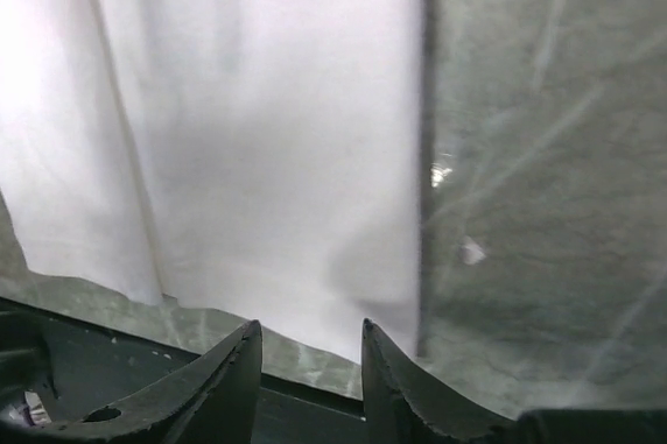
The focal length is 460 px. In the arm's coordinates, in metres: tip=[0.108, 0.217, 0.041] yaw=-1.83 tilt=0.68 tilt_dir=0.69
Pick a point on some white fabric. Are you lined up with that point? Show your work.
White fabric: at (206, 152)
Going straight down, the gripper lands at: (360, 291)
Gap right in the picture ≈ -0.073 m
Gap up in the picture ≈ 0.044 m
Picture right, in the arm's axes = (cos(yaw), sin(yaw)) = (cos(-1.83), sin(-1.83)) = (-0.256, -0.967)
Picture up, in the arm's axes = (-sin(yaw), cos(yaw)) = (0.967, -0.256)
Move = gap right * picture right + gap up * picture up = -0.073 * (-0.256, -0.967) + 0.044 * (0.967, -0.256) = (0.061, 0.059) m
Goal = tip + move = (0.108, 0.217) + (0.061, 0.059) = (0.169, 0.276) m
Distance to move = sqrt(0.061^2 + 0.059^2) = 0.085 m
Lined up (within 0.02 m)? 0.085 >= 0.02, so no
